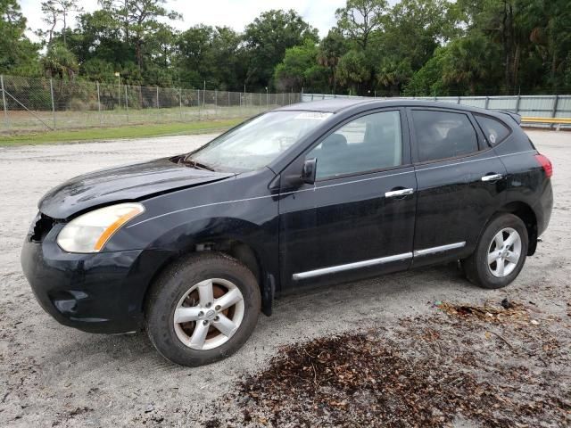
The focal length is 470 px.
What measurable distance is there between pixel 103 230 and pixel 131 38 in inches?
2809

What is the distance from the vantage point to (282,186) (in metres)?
3.24

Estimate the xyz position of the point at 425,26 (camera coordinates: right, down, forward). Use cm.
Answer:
(2126, -2860, 7219)

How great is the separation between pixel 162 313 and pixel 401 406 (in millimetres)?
1494

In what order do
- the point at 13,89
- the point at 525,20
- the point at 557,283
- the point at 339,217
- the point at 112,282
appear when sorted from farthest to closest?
the point at 525,20
the point at 13,89
the point at 557,283
the point at 339,217
the point at 112,282

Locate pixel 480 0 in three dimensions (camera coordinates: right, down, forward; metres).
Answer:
(21.35, -23.40, 51.91)

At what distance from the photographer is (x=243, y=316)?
3164 mm

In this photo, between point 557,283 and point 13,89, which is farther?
point 13,89

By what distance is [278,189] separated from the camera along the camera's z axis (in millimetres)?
3229

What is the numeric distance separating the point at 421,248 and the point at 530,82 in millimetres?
51431

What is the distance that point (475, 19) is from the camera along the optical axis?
162ft

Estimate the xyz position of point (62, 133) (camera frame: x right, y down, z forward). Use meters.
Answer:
(-9.96, -3.61, 21.20)

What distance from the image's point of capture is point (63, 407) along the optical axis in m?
2.67

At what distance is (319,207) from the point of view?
333cm

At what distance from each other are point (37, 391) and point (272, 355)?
1.44 metres

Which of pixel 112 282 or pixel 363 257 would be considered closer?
pixel 112 282

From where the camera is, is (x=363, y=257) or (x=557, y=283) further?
(x=557, y=283)

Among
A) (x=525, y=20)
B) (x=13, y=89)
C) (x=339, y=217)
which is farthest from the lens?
(x=525, y=20)

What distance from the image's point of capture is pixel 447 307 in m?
4.03

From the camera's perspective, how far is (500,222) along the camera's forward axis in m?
4.30

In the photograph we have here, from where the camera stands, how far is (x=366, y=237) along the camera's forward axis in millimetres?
3559

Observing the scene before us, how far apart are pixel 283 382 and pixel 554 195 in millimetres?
7518

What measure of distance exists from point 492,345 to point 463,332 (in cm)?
25
